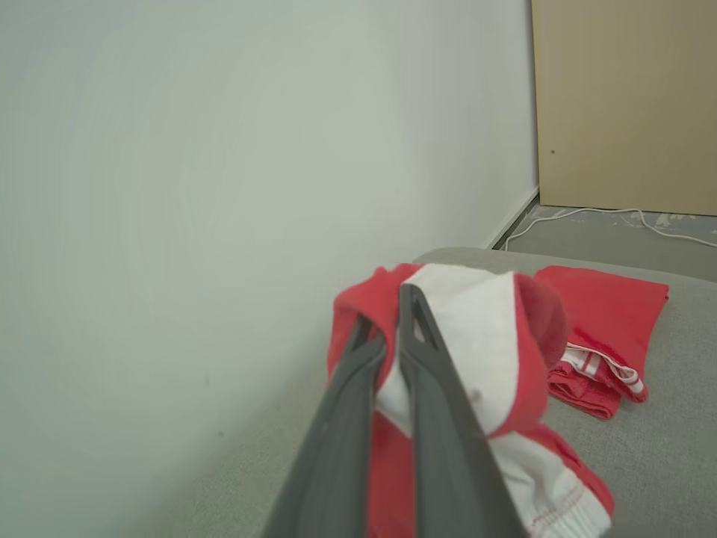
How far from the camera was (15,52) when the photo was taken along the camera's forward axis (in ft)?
1.069

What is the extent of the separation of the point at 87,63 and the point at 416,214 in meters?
0.590

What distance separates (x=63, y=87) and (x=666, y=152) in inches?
56.21

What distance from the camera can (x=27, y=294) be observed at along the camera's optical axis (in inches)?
14.38

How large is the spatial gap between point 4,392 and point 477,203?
3.240ft

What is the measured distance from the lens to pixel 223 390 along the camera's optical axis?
20.70 inches

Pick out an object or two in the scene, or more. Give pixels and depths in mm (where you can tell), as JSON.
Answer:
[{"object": "wooden panel", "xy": [694, 104], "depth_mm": 923}, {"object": "white cord", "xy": [657, 231]}]

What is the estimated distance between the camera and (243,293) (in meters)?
0.526

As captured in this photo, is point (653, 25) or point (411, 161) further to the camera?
point (653, 25)

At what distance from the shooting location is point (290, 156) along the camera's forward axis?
54.5 centimetres

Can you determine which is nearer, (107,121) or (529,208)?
(107,121)

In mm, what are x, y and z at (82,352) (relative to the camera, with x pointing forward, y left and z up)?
(404, 295, -89)

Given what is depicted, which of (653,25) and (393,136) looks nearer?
(393,136)

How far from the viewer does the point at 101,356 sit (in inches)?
16.44

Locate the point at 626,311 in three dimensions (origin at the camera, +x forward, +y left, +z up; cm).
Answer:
(36.1, -28.3, -4.5)

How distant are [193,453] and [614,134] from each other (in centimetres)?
139.0

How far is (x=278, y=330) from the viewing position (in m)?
0.575

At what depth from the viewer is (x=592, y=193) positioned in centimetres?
126.3
